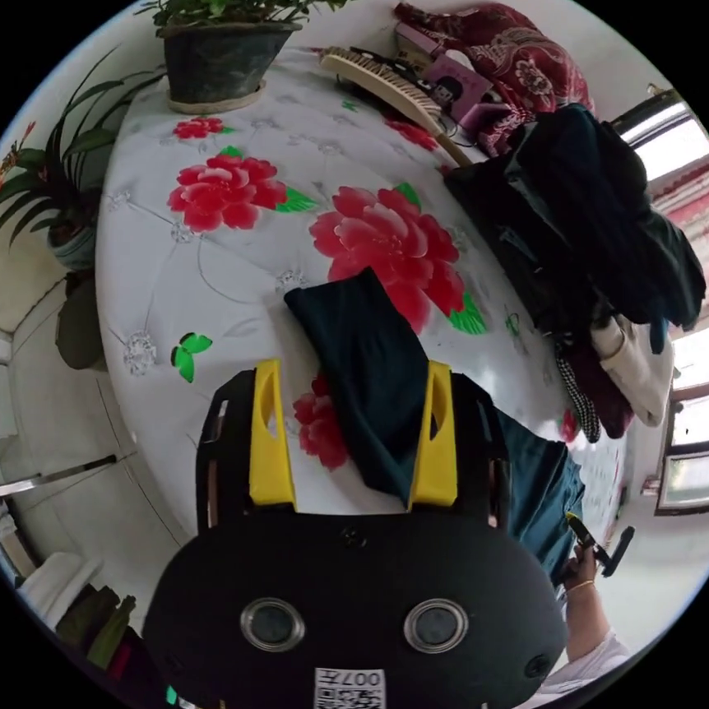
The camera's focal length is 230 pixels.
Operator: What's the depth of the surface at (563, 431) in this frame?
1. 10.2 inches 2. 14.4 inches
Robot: 2
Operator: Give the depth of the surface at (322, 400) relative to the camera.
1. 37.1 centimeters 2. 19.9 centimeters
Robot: 2
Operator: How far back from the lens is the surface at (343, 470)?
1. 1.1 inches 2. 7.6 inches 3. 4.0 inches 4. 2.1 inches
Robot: 2
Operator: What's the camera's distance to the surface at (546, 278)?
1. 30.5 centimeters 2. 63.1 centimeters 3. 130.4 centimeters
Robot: 1
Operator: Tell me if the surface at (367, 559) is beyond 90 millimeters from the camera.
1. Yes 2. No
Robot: 2
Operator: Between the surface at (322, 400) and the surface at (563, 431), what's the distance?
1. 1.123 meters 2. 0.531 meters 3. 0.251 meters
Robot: 2
